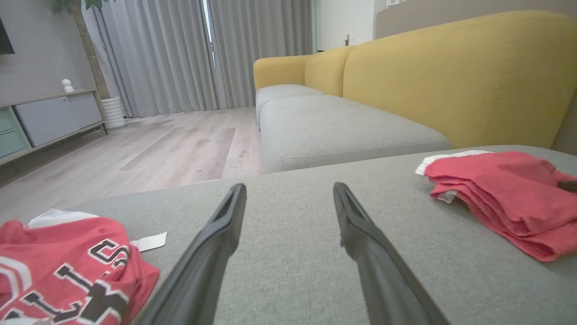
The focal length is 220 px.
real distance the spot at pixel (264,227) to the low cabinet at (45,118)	2.44 metres
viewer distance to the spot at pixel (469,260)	0.20 metres
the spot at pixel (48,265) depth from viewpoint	0.20 metres
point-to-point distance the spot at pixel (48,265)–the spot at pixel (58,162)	2.25 metres
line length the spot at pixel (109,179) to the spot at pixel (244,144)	0.93 metres
